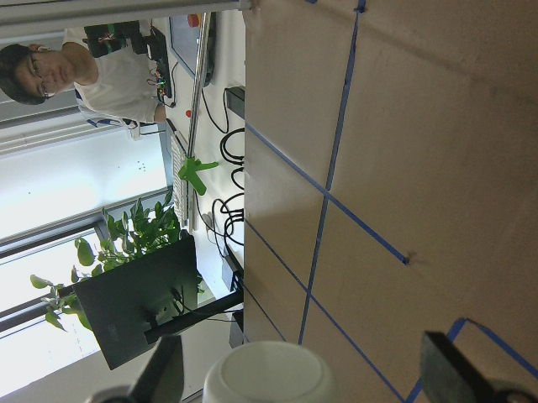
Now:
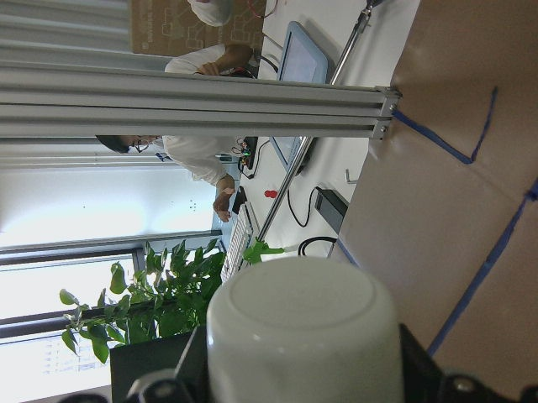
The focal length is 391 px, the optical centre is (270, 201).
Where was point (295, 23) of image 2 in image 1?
out of view
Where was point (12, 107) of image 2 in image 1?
out of view
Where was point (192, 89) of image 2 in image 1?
out of view
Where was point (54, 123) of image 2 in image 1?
out of view
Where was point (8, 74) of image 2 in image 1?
out of view
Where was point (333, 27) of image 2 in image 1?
out of view
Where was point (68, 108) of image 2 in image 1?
out of view
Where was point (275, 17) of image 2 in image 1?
out of view
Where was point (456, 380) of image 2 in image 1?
on the gripper
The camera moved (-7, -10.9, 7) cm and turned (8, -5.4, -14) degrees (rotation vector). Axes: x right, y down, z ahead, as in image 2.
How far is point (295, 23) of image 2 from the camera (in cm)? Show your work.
In image 1: out of view, so can't triangulate
Estimated depth ≈ 95.9 cm
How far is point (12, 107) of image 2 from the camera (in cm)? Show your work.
In image 1: out of view, so can't triangulate
Estimated depth ≈ 34.9 cm
